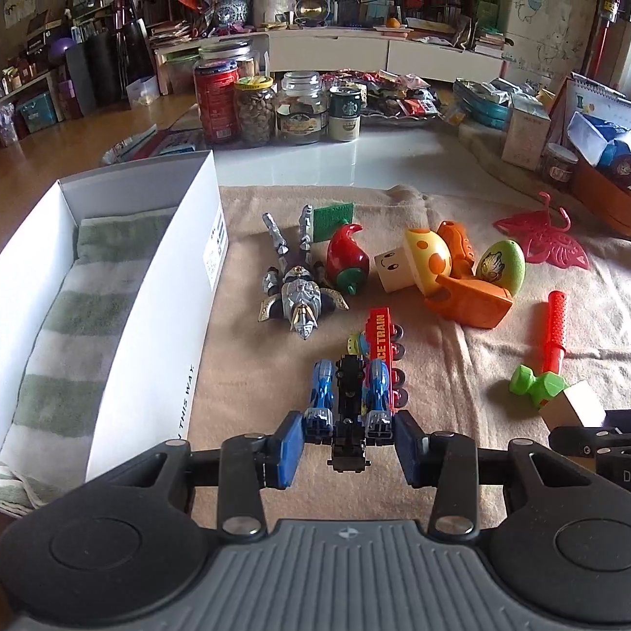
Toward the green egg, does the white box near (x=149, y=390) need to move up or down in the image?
up
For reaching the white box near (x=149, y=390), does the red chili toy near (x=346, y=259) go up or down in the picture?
down
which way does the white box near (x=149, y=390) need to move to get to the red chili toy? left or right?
right
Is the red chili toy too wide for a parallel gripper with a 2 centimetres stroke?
yes
